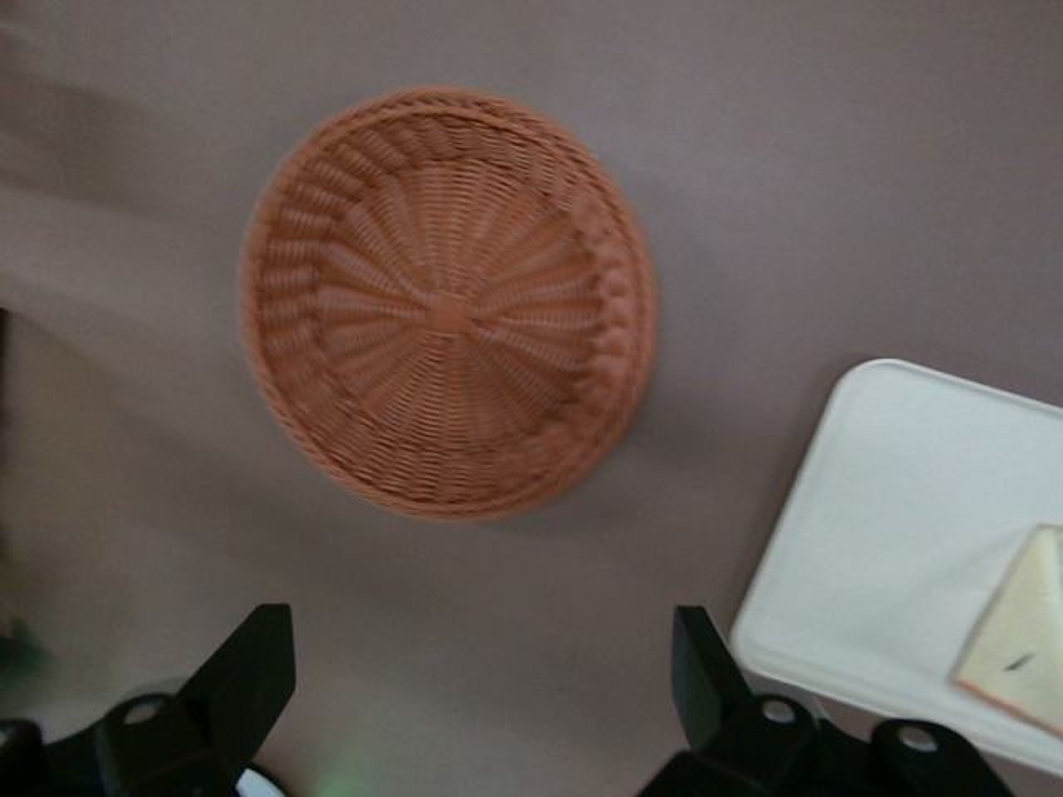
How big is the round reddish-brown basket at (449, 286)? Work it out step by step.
Physical size ≈ 29.0 cm
Opposite edges: (449, 88), (449, 518)
Size in pixels = 518 − 88 = 430 px
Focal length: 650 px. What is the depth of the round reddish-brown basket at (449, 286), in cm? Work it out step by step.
Distance from the camera = focal length × physical size / size in pixels = 650 × 29.0 / 430 = 43.8 cm
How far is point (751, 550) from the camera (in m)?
0.497
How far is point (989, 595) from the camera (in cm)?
47.5
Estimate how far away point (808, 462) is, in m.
0.471
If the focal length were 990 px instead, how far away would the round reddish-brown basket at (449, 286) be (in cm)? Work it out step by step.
Distance from the camera = focal length × physical size / size in pixels = 990 × 29.0 / 430 = 66.8 cm
